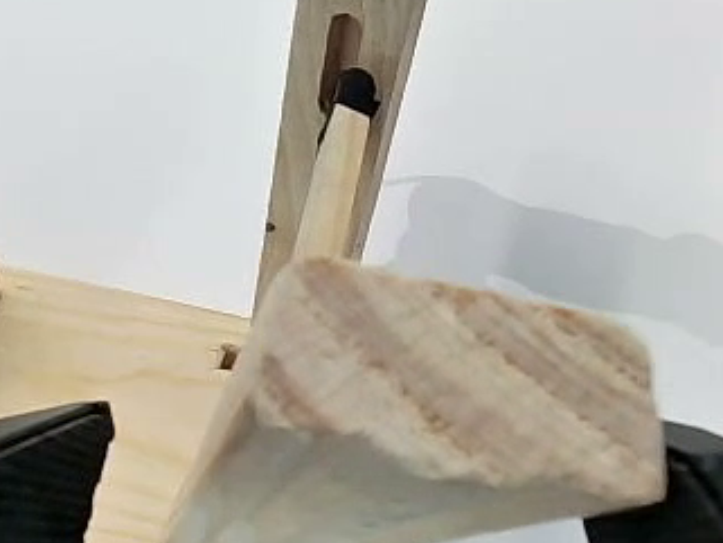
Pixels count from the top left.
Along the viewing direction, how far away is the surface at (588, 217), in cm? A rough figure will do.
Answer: 43 centimeters
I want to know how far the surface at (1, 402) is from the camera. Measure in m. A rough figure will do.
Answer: 0.26 meters
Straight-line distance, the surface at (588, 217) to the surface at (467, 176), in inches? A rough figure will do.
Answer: 3 inches
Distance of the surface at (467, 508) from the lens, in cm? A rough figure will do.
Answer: 7 centimeters
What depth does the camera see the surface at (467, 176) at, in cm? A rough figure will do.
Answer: 43 centimeters
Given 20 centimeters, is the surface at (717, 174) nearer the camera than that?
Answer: No
